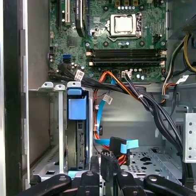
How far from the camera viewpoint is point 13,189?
0.190 m

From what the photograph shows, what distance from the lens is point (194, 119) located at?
7.67 inches

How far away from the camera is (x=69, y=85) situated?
7.96 inches

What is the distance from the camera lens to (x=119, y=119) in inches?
14.22

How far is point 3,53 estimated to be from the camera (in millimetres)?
187

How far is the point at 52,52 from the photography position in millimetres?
336

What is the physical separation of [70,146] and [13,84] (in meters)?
0.103

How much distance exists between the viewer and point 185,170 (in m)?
0.218

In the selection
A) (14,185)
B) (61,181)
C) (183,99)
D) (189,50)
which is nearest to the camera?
(61,181)

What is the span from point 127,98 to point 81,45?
15.3cm

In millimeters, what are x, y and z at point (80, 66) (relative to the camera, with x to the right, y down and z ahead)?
(-37, -66, 341)

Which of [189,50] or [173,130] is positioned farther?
[189,50]

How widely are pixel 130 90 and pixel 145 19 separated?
162mm

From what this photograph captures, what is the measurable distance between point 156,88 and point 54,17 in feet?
0.873

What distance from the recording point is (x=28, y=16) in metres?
0.194

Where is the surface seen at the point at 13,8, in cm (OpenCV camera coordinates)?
(-9.9, -10.5, 18.6)

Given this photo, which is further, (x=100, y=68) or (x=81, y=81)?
(x=100, y=68)
